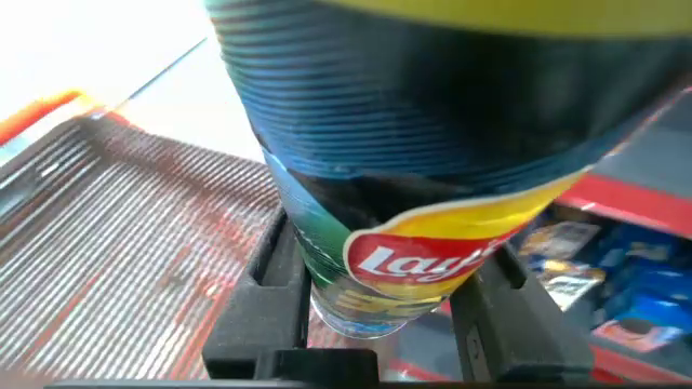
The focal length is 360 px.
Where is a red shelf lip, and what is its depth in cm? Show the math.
Position in the image: (625, 201)
Edges: (623, 221), (633, 184)
Apparent size = sqrt((633 - 623)^2 + (221 - 184)^2) = 38 px
Physical size ≈ 4.8 cm
Distance = focal length * physical size / apparent size = 360 * 4.8 / 38 = 45.5 cm
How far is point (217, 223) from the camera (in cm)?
53.1
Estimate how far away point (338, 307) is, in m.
0.093
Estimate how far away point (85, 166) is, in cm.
55.2
